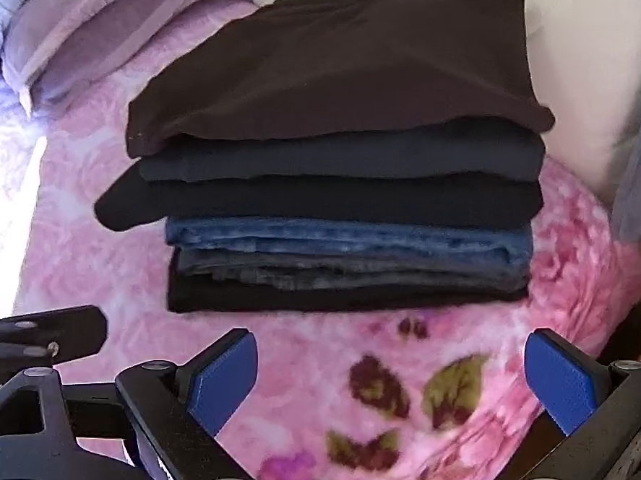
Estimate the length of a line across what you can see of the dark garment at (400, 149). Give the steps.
Actual span ≈ 30.3 cm
Endpoints: (162, 150), (543, 149)
Span in the image = √((543 − 162)² + (150 − 149)²) = 381 px
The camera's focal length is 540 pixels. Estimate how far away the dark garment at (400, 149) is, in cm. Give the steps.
Distance from the camera = focal length × actual span / span in the image = 540 × 30.3 / 381 = 42.9 cm
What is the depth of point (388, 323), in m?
0.499
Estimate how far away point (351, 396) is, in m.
0.452
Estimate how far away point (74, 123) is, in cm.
75.0
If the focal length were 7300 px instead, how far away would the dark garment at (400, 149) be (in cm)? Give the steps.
Distance from the camera = focal length × actual span / span in the image = 7300 × 30.3 / 381 = 580.6 cm
